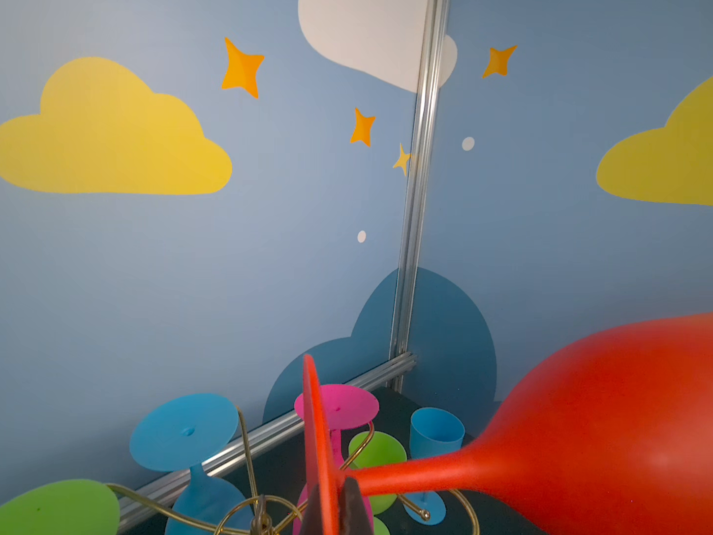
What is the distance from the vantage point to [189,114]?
43.0 cm

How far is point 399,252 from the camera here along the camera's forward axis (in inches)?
33.21

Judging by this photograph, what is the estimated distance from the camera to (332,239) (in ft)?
2.178

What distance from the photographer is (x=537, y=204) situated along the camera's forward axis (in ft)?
2.173

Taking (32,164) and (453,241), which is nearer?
(32,164)

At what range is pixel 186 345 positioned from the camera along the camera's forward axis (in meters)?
0.479

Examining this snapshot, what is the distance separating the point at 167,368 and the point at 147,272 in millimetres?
142

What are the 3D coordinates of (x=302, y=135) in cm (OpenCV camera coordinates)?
(-9.3, -19.7, 56.4)

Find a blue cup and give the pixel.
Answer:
[434, 432]

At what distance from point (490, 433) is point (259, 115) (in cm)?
50.8

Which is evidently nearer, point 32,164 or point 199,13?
point 32,164

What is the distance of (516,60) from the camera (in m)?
0.665

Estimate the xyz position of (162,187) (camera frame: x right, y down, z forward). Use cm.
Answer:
(-25.1, -9.3, 41.9)

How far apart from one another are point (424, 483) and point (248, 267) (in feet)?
1.601

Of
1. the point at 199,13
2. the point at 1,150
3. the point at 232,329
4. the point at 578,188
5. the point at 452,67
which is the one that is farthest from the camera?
the point at 452,67

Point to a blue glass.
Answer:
[181,429]

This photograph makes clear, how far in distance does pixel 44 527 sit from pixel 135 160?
1.184 ft

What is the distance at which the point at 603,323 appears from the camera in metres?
0.610

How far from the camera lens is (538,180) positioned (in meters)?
0.659
